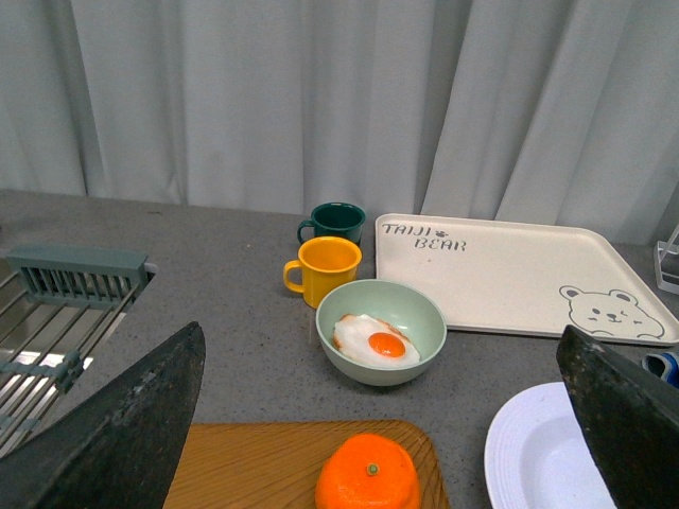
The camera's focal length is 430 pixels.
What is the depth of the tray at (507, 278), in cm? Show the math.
Actual span ≈ 39.2 cm
Edges: (376, 267), (649, 289)
Span in pixels = √((649 - 376)² + (289 - 267)²) = 274 px
Distance = focal length × actual span / span in pixels = 430 × 39.2 / 274 = 61.5 cm
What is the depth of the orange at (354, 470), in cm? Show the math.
Actual span ≈ 6.7 cm
Edges: (321, 470), (416, 470)
Span in pixels = 416 - 321 = 95 px
Distance = focal length × actual span / span in pixels = 430 × 6.7 / 95 = 30.3 cm
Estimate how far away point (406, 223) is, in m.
0.726
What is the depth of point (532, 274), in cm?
62.9
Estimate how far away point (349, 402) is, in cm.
42.3
